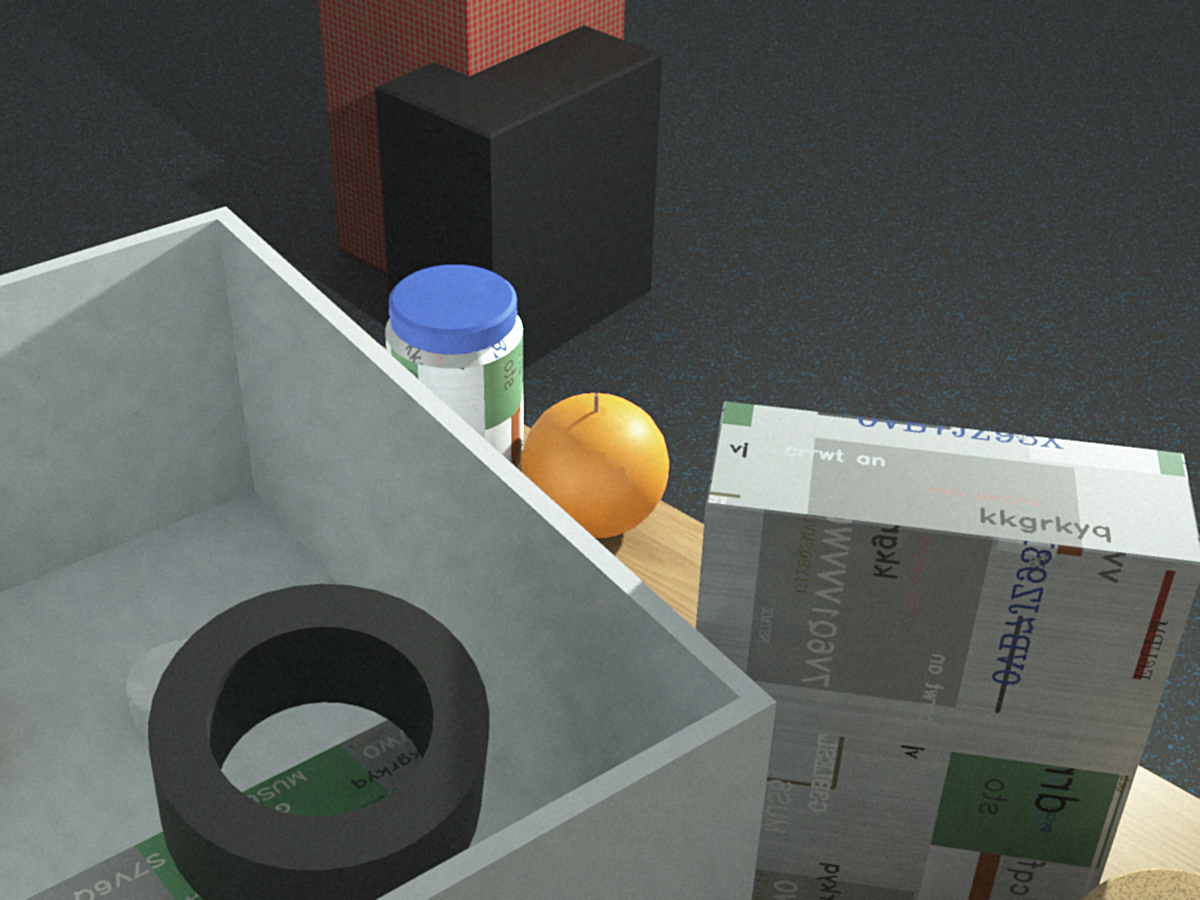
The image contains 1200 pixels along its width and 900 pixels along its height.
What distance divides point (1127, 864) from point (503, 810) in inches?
10.61

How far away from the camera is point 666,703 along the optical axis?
0.590 meters

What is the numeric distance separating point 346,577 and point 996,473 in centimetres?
37.2

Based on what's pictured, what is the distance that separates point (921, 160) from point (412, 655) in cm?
226.8

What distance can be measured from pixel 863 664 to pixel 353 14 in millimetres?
1768

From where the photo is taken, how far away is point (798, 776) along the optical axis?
613 mm

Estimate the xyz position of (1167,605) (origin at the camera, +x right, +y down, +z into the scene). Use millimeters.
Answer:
(184, 51, 536)

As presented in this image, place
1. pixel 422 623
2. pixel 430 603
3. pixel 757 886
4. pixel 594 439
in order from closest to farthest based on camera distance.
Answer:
pixel 422 623 < pixel 757 886 < pixel 430 603 < pixel 594 439

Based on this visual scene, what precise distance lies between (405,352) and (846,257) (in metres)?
1.719

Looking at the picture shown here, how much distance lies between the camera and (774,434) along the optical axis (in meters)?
0.572

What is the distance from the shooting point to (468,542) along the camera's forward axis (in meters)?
0.681

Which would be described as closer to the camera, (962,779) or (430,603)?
(962,779)

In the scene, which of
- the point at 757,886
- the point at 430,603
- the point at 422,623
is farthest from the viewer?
the point at 430,603

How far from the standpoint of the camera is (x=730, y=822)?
1.863ft

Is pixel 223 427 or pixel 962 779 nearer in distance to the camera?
pixel 962 779

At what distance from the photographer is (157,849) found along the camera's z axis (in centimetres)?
58.4

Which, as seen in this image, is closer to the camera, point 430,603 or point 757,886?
point 757,886

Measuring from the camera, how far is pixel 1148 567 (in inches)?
20.78

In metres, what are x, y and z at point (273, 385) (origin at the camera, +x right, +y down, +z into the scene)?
(-0.159, -0.031, 0.805)

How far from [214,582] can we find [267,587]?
0.027m

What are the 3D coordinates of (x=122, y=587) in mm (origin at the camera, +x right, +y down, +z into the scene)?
(-239, 69, 825)

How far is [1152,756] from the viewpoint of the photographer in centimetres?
168.4

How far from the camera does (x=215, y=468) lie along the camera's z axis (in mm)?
863
